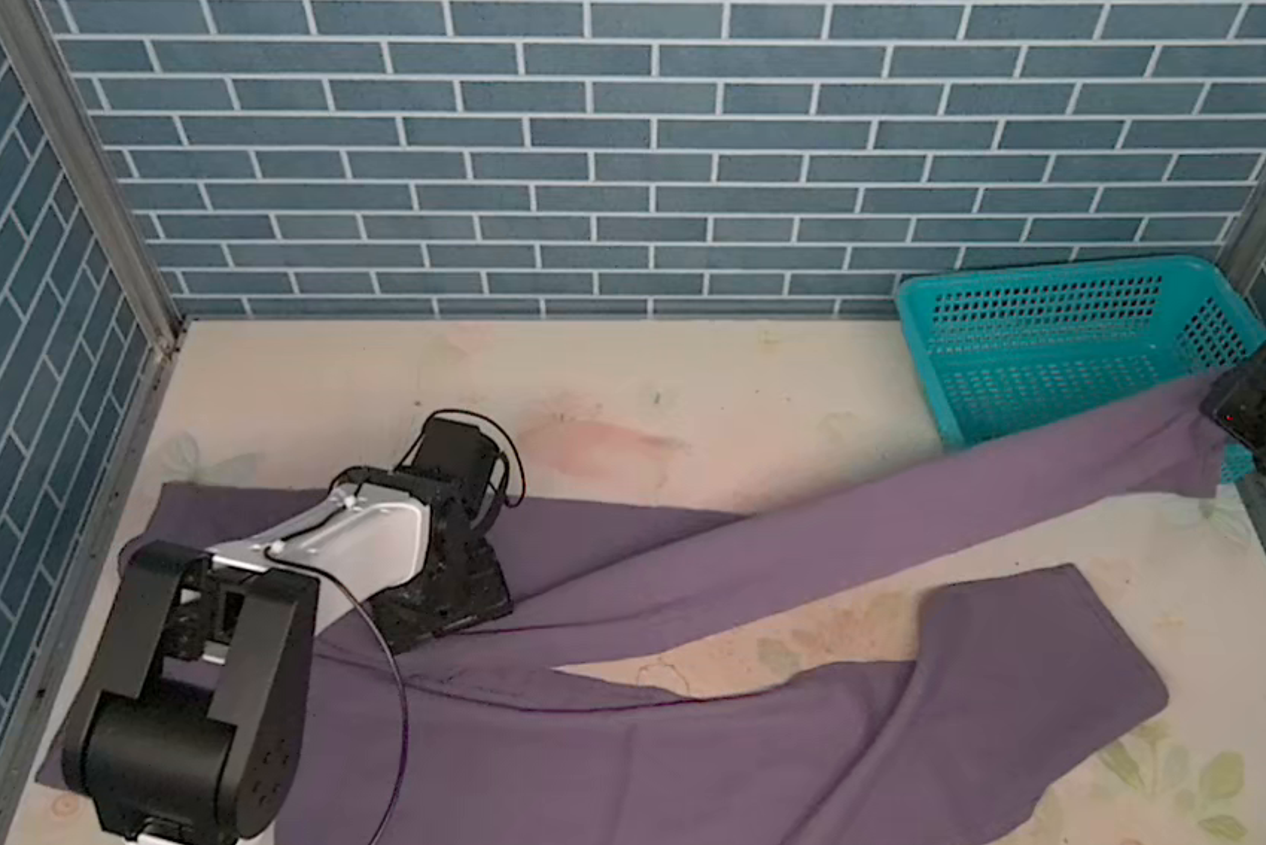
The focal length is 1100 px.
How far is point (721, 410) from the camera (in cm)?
115.3
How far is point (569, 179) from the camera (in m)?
1.123
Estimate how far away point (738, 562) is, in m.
0.930
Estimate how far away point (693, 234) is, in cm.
118.2
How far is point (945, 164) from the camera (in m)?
1.113
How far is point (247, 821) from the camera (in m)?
0.516
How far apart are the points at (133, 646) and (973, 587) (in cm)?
74.4
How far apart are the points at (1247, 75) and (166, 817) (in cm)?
108.0
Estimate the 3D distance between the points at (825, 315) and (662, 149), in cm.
29.7
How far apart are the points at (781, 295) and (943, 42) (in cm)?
34.5
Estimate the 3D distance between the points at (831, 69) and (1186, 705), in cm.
64.7
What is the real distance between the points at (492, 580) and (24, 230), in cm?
54.5
